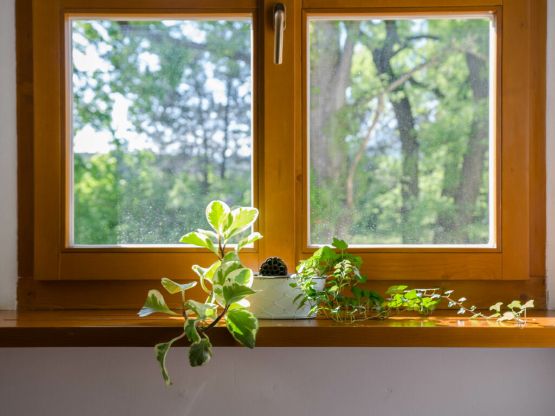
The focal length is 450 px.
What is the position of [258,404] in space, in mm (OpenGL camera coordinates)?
(-43, -450, -1042)

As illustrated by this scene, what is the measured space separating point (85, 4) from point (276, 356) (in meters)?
0.96

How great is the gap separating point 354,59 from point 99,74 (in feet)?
2.07

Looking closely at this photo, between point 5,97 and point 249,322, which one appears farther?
point 5,97

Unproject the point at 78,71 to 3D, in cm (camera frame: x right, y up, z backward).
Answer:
(-50, 34, -113)

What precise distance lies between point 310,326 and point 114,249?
518 mm

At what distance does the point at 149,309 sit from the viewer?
2.88ft

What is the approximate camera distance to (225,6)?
1.10 meters

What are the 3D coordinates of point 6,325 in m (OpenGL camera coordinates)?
(-0.54, -0.24, -0.91)

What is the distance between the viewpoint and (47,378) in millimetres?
1046

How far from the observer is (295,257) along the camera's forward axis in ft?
3.56

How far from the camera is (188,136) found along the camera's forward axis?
1.12m

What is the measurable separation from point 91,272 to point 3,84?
0.50m

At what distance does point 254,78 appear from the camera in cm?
112

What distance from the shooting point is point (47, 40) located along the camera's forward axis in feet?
3.56

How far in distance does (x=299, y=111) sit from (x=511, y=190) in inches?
21.1

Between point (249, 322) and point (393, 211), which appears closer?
point (249, 322)

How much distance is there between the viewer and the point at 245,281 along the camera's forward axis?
2.79 feet

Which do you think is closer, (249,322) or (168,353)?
(249,322)

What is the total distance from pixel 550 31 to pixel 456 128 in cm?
31

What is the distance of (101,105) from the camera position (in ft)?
3.69
